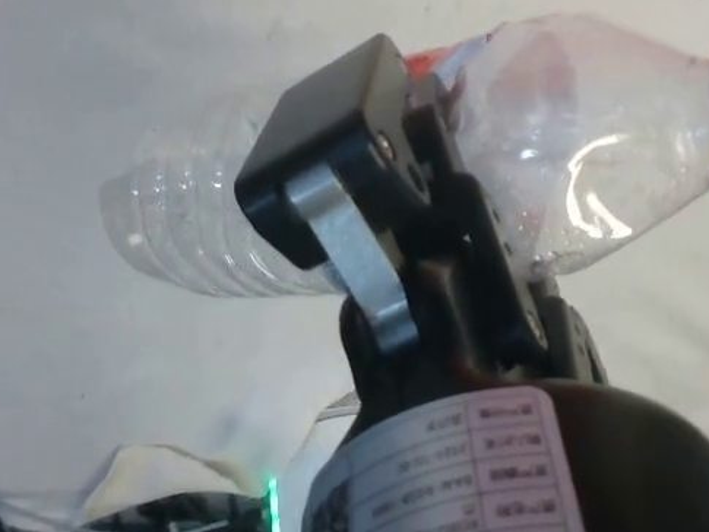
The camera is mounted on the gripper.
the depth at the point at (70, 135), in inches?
20.3
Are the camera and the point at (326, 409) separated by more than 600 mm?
Yep.
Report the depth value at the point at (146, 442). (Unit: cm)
79.4
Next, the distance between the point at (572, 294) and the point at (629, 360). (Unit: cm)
12.2
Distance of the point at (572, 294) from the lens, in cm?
69.0
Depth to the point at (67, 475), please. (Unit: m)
0.824
